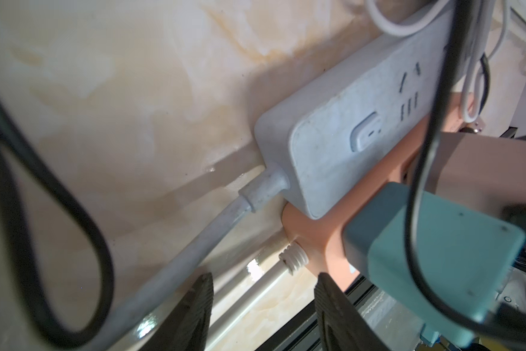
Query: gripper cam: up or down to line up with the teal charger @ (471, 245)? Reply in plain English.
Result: Go up to aim at the teal charger @ (471, 245).
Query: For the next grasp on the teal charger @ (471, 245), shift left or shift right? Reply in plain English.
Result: Looks like right.
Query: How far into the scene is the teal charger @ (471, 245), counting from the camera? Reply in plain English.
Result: Roughly 6.8 cm.
